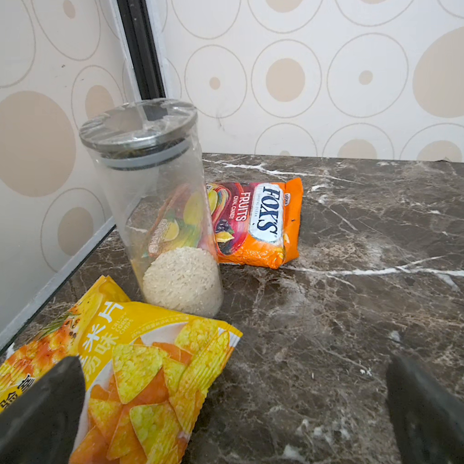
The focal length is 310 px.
Operator: Would you say the orange candy pack at <253, 211> is left or right of the gripper? Answer in a sentence.
Robot: In this image, the orange candy pack at <253, 211> sits on the gripper's right.
Operator: Would you say the jar at <140, 143> is left or right of the gripper? Answer in a sentence.
Robot: In this image, the jar at <140, 143> sits on the gripper's left.
Operator: Would you say the yellow chip bag at <153, 354> is left or right of the gripper? Answer in a sentence.
Robot: In this image, the yellow chip bag at <153, 354> sits on the gripper's left.
Operator: Should the arm shift up or down, in the image from its camera, to be aimed at the jar at <140, 143>? Answer in a sentence.
Robot: From the wrist cam's viewpoint, getting the tool on the jar at <140, 143> means going up.
Operator: What's the forward offset of the yellow chip bag at <153, 354> from the fingertips along the tool axis? Answer in a sentence.
Robot: The fingertips would draw level with the yellow chip bag at <153, 354> after a forward move of 6.4 centimetres.
Operator: What forward advance puts the fingertips level with the jar at <140, 143>? Answer in a sentence.
Robot: The forward offset of the jar at <140, 143> from the gripper's fingertips along the gripper's pointing direction is 9.1 centimetres.
